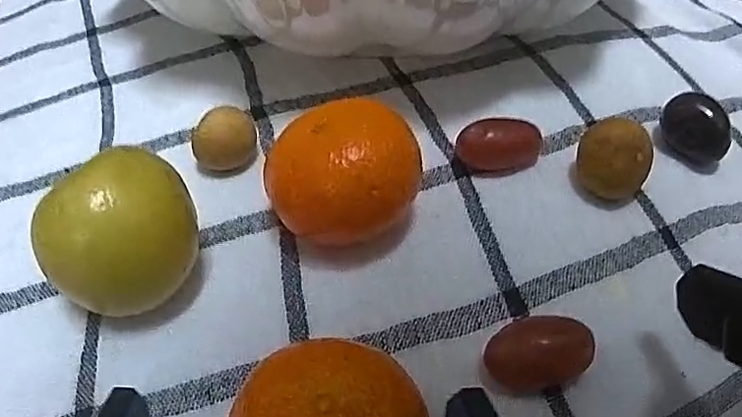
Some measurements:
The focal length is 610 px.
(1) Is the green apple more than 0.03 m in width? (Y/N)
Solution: Y.
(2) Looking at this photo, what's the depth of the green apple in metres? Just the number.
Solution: 0.151
